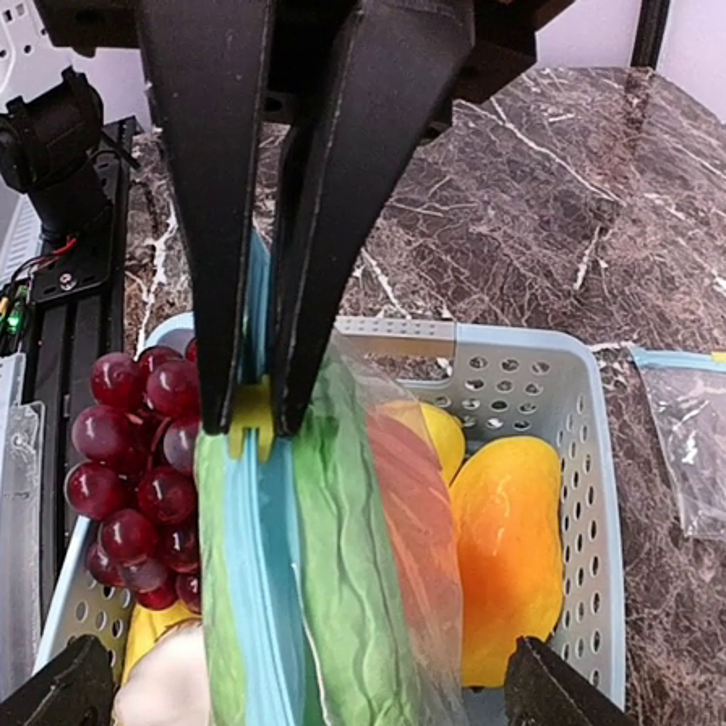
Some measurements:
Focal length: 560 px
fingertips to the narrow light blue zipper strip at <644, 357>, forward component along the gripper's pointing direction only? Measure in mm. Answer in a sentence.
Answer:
The forward offset of the narrow light blue zipper strip at <644, 357> from the gripper's fingertips along the gripper's axis is 232 mm.
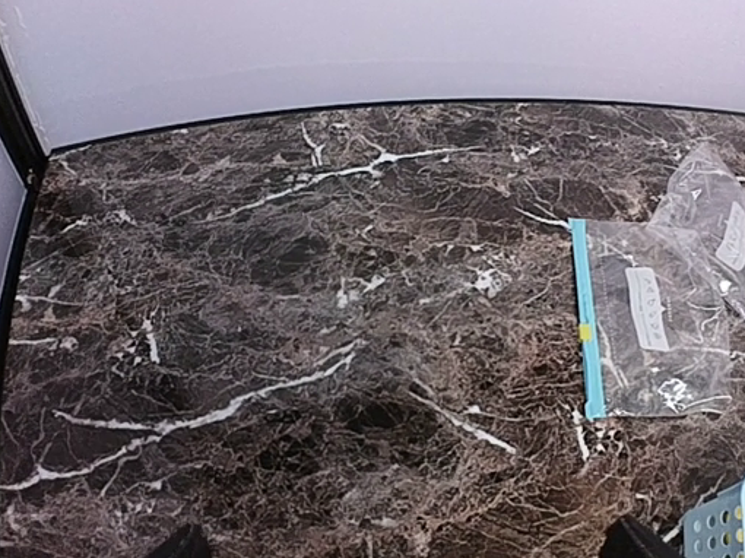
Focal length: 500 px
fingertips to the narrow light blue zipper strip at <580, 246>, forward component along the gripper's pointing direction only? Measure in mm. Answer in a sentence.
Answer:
The forward offset of the narrow light blue zipper strip at <580, 246> from the gripper's fingertips along the gripper's axis is 353 mm.
